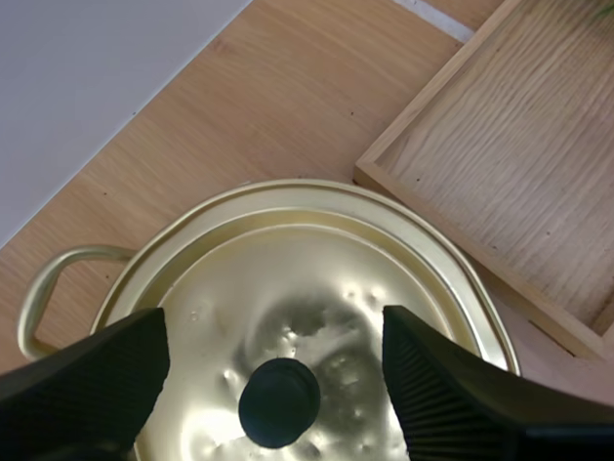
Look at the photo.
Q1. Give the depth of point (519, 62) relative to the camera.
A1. 23.6 centimeters

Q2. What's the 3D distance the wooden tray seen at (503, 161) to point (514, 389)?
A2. 19.1 centimeters

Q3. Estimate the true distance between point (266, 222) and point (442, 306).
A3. 8.0 centimeters

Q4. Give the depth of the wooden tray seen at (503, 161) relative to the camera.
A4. 22.3 centimeters

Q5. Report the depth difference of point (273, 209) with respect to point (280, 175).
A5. -8.4 centimeters

